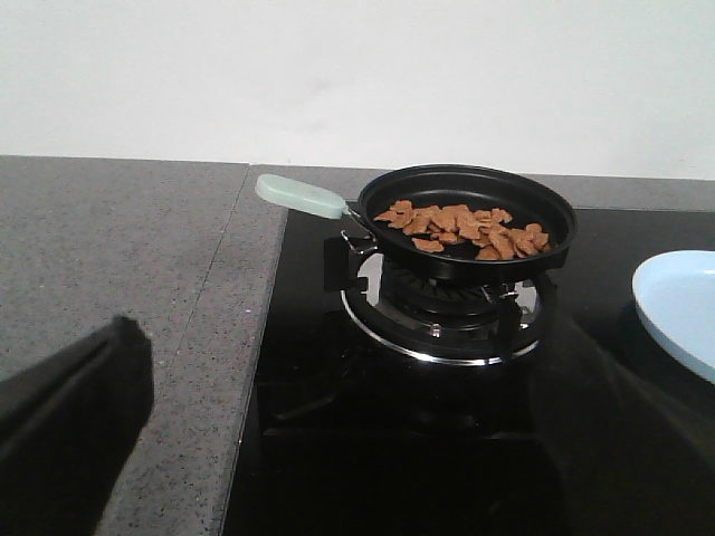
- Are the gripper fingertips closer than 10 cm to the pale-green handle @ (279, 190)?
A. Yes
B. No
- B.
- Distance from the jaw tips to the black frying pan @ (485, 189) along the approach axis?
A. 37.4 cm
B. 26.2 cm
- A.
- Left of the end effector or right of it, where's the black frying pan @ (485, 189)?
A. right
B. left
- A.
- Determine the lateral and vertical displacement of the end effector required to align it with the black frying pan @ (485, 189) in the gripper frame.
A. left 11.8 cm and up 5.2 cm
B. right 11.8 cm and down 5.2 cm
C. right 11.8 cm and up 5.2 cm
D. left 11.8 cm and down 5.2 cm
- B.
